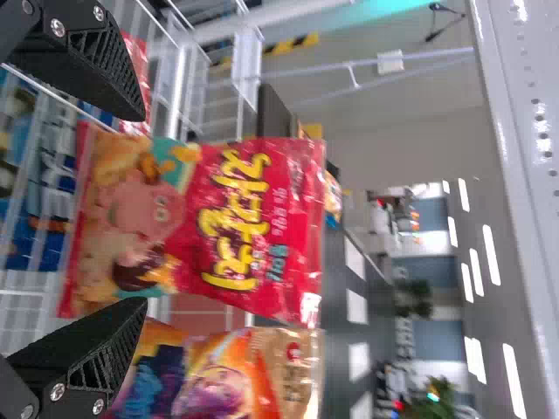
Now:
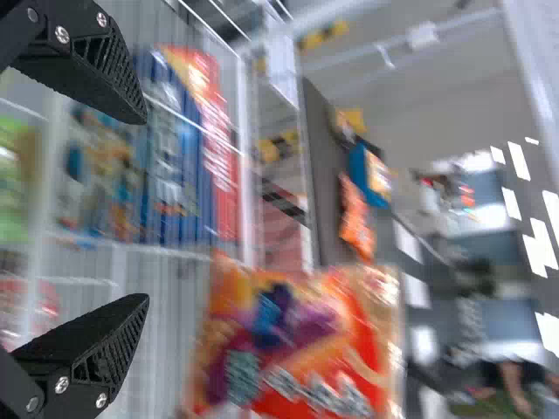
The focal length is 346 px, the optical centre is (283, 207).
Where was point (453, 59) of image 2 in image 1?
[416, 89]
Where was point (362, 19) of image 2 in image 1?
[333, 34]
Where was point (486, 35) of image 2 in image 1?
[448, 70]
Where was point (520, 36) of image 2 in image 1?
[490, 80]
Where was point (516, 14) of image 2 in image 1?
[488, 55]
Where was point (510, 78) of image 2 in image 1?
[466, 115]
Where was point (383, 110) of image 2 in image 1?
[344, 128]
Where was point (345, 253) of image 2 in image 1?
hidden
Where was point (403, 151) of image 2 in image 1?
[359, 171]
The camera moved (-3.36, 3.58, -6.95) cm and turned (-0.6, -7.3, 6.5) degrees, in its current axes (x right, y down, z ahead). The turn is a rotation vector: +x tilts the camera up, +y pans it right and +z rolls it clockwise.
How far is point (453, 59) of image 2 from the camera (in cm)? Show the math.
Same point in image 1: (416, 89)
Lens distortion: small
With the camera's turn undone = (416, 89) rotated by (0.6, 7.3, -6.5) degrees = (454, 60)
Disparity in x = 454 - 453 = 1 px, too small to triangulate
Depth by eye ≈ 156.4 cm
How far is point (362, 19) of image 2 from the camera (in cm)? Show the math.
Same point in image 1: (333, 34)
Lens distortion: small
With the camera's turn undone = (333, 34) rotated by (0.6, 7.3, -6.5) degrees = (358, 18)
Disparity in x = 358 - 362 = -4 px, too small to triangulate
Depth by eye ≈ 192.9 cm
